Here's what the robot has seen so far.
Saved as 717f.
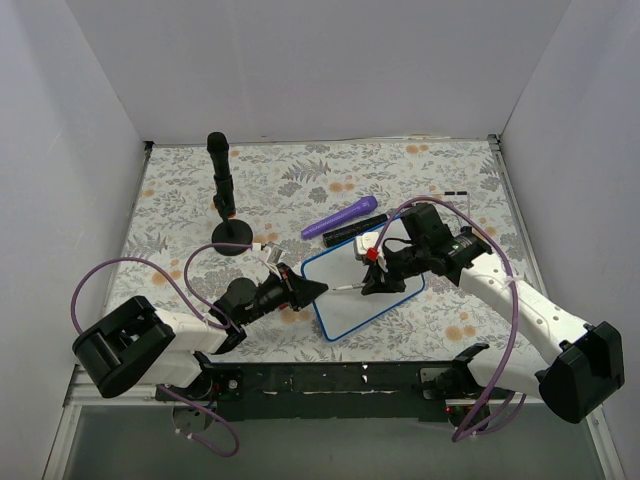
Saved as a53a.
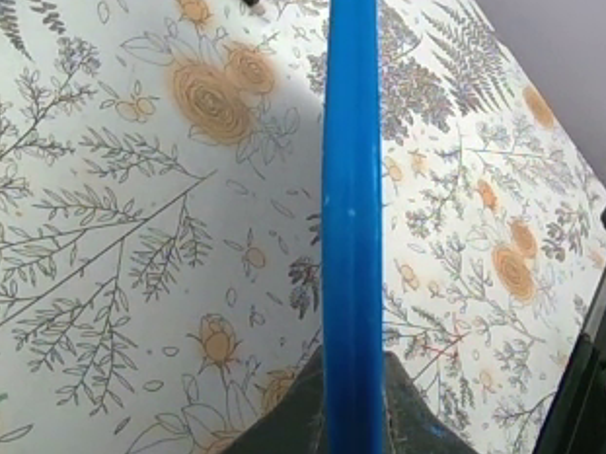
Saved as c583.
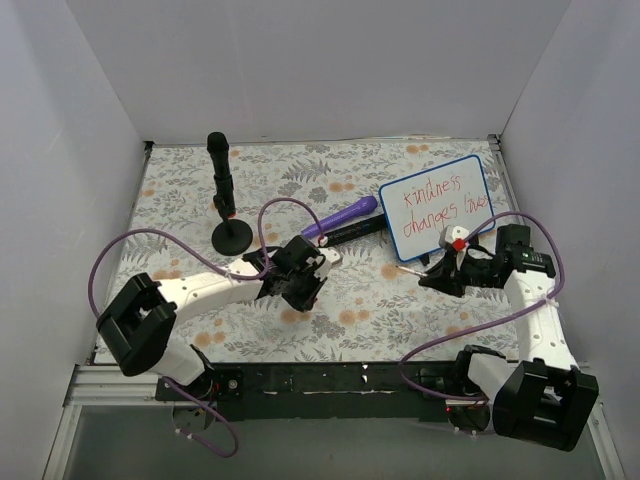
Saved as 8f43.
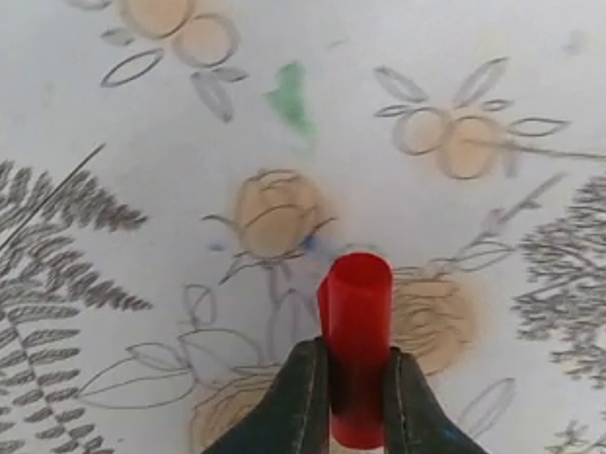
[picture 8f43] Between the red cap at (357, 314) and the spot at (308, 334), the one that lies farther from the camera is the spot at (308, 334).
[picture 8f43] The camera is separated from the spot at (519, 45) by 13.5 cm.
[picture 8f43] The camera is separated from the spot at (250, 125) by 14.0 cm.
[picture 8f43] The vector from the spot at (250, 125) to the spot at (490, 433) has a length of 9.4 cm.
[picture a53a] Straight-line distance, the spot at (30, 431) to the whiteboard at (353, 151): 17.5 cm.
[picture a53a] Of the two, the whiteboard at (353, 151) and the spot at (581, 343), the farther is the spot at (581, 343).
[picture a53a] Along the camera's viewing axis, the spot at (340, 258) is 8.5 cm out.
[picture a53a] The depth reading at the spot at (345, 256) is 8.5 cm.
